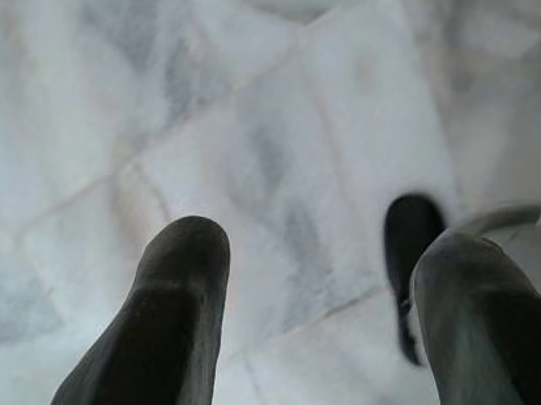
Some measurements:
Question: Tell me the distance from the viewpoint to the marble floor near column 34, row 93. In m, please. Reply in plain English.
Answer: The distance from the camera to the marble floor near column 34, row 93 is 0.69 m.

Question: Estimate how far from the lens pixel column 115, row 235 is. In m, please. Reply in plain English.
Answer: Pixel column 115, row 235 sits 0.68 m from the camera.

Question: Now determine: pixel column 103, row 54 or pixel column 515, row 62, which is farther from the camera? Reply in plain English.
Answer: Depth comparison of pixel column 103, row 54 and pixel column 515, row 62: the farther is pixel column 103, row 54.

